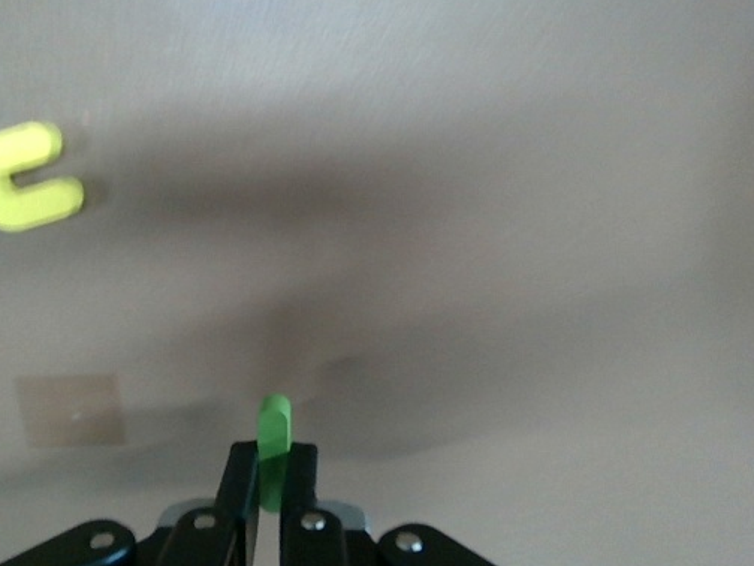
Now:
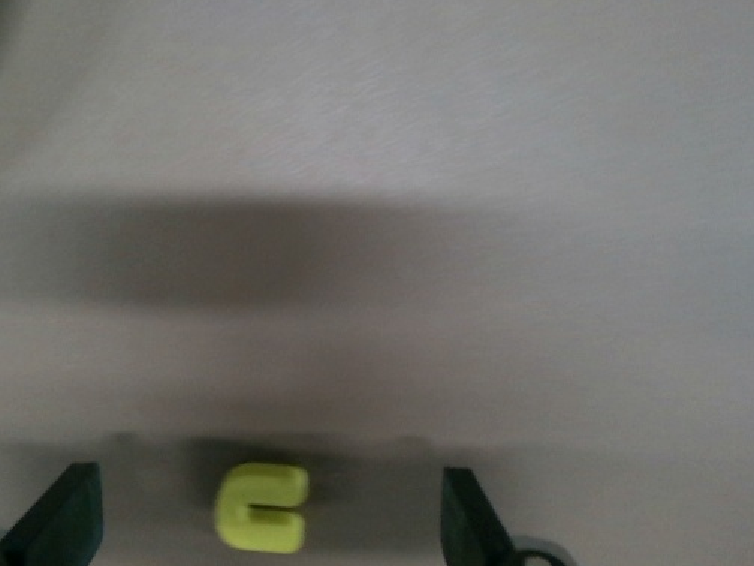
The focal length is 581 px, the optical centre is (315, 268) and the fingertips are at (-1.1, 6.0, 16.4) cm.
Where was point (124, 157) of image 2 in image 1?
out of view
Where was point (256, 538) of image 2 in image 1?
[25, 209]
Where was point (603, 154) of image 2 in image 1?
out of view
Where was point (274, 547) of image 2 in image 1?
[48, 214]
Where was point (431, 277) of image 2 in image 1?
out of view
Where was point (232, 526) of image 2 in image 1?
out of view
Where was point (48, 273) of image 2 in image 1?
out of view
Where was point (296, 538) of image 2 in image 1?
[73, 198]
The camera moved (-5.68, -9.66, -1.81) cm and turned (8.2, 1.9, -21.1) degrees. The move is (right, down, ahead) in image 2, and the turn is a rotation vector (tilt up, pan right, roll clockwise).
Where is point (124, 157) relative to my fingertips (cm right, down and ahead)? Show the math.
Same point in image 1: out of view, so can't triangulate
Depth by eye ≈ 15.9 cm
Right of the camera = (x - centre x) · depth / focal length = (124 - 315) · 15.9 / 581 = -5.2 cm
Down from the camera = (y - centre y) · depth / focal length = (157 - 268) · 15.9 / 581 = -3.0 cm
From the fingertips = (right, down, depth) - fingertips = (-5.2, -3.0, 15.9) - (-1.1, 6.0, 16.4) = (-4.1, -9.0, -0.5) cm
If I closed now, would that point be between the fingertips? no
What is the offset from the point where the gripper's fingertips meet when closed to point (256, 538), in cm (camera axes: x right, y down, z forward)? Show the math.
Same point in image 1: (25, 209)
Lens distortion: small
Without the rotation = (25, 209) rotated by (-8.2, -1.9, 21.1) degrees = (32, 186)
Parallax in y = 186 - 538 = -352 px
Pixels from centre = 186 - 268 = -82 px
Depth = (focal length · move down - pixels from centre · move ahead) / parallax = (581 · (-9.66) - (-82) · (-1.81)) / (-352) = (-5612.46 - 148.42) / (-352) = -5760.88 / (-352) = 16.4 cm
Right of the camera = (x - centre x) · depth / focal length = (256 - 315) · 16.4 / 581 = -1.7 cm
Down from the camera = (y - centre y) · depth / focal length = (538 - 268) · 16.4 / 581 = 7.6 cm
From the fingertips = (right, down, depth) - fingertips = (-1.7, 7.6, 16.4) - (-1.1, 6.0, 16.4) = (-0.6, 1.6, 0.0) cm
If I closed now, would that point be between the fingertips? maybe
